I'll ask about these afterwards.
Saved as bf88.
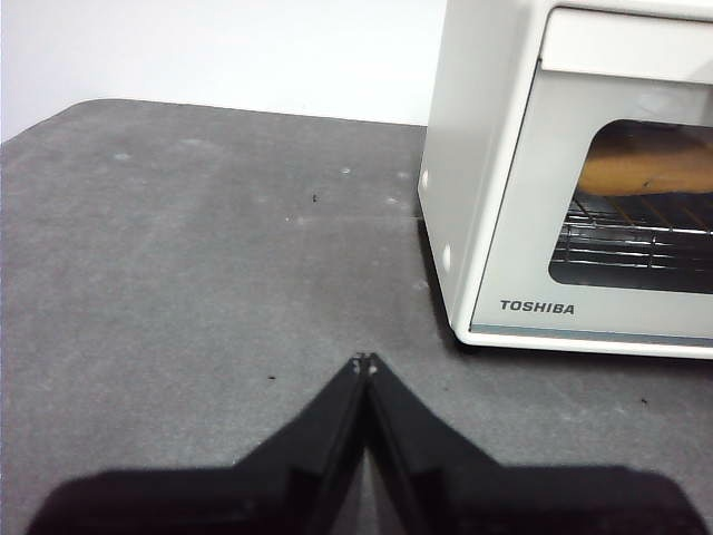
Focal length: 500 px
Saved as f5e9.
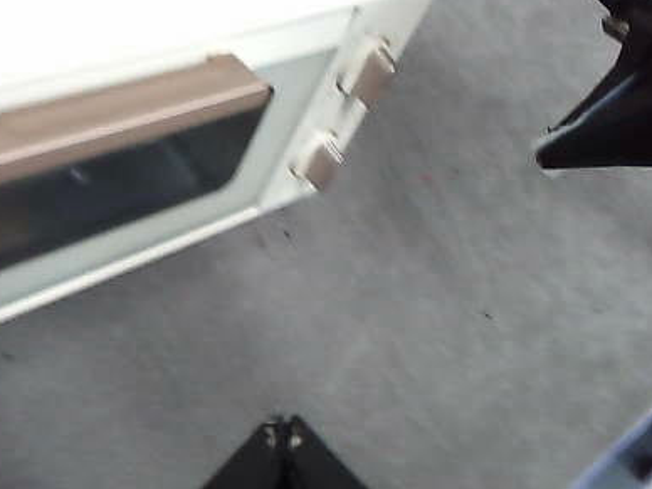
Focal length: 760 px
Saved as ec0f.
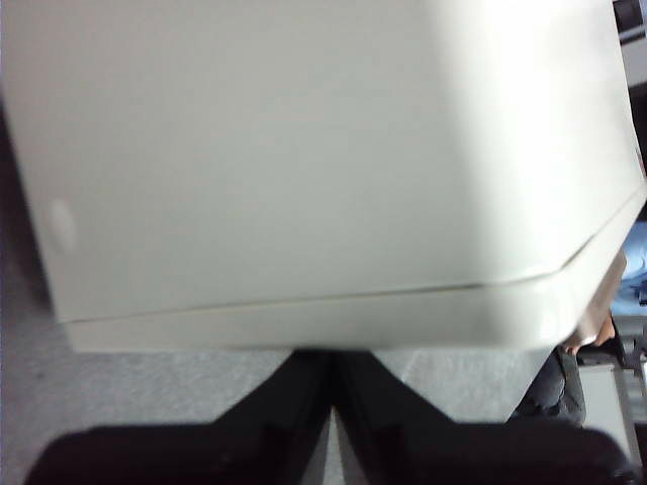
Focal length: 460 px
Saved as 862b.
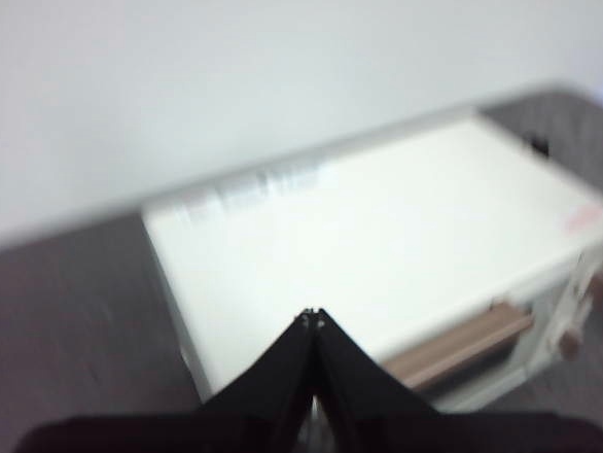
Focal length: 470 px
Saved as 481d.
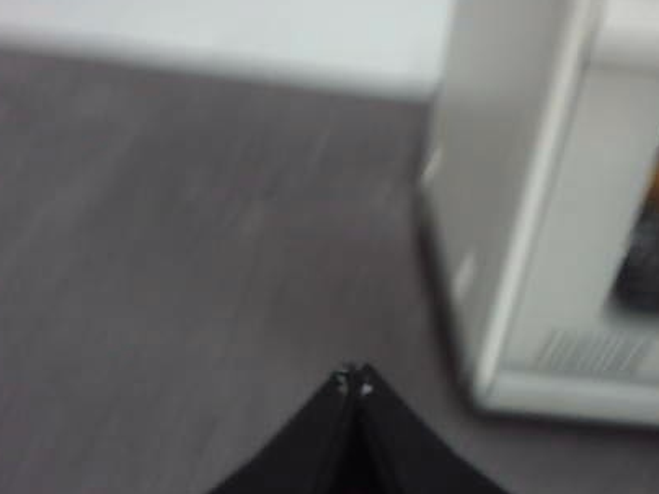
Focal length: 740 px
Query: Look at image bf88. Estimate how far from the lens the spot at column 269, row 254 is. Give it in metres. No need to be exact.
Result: 0.40m
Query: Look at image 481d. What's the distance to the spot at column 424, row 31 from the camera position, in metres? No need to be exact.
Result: 0.71m
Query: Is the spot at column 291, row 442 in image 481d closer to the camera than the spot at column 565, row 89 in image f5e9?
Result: yes
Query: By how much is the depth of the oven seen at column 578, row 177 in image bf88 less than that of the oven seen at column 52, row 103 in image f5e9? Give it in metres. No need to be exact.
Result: 0.05m
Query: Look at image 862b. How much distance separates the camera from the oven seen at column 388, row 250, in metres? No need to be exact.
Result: 0.36m
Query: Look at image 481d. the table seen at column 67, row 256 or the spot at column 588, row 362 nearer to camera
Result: the spot at column 588, row 362
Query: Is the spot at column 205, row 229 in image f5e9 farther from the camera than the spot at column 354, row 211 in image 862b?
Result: yes
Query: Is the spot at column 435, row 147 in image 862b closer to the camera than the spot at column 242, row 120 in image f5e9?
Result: no
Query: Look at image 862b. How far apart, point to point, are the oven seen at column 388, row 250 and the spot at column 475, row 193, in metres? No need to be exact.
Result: 0.11m
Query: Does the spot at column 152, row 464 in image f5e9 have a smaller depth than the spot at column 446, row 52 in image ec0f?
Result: no
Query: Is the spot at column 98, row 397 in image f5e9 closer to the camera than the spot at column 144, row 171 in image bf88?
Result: yes
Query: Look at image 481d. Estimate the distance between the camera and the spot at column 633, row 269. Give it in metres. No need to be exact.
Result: 0.25m
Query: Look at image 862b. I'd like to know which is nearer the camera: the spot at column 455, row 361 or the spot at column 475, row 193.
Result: the spot at column 455, row 361
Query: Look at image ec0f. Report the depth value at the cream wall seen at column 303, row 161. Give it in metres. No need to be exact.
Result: 0.09m
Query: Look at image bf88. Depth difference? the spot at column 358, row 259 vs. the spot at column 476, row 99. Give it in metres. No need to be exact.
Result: 0.13m
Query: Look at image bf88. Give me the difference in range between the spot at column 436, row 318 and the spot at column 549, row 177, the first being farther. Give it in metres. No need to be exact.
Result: 0.12m
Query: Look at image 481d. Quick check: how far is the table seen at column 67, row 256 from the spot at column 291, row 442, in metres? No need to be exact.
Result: 0.33m
